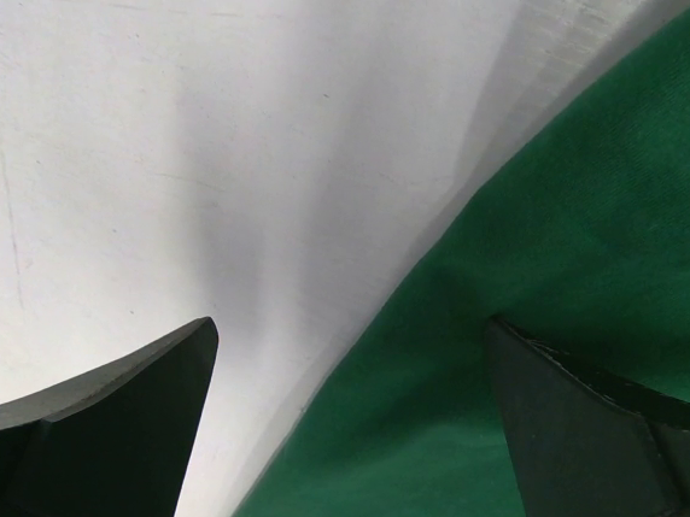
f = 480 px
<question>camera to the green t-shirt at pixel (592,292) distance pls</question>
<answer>12.3 cm</answer>
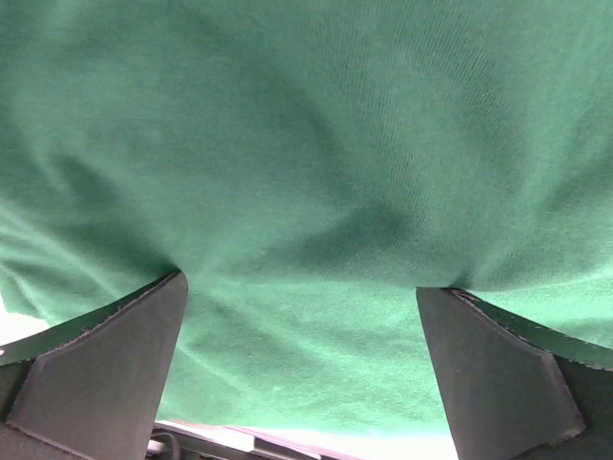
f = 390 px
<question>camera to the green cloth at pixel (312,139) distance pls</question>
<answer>11.2 cm</answer>
